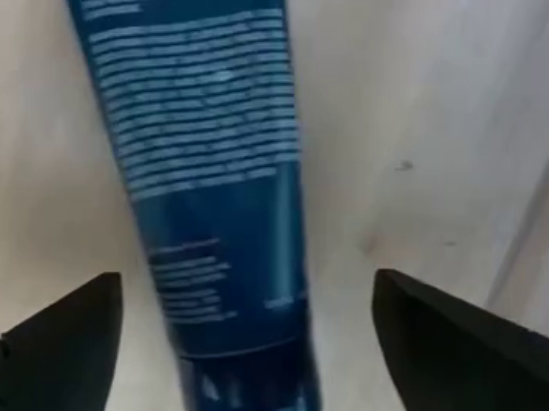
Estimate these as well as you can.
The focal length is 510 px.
- How far must the fingertips go to be at the dark blue tube at column 211, row 169? Report lengths in centimeters. Digits only.
= 3.3
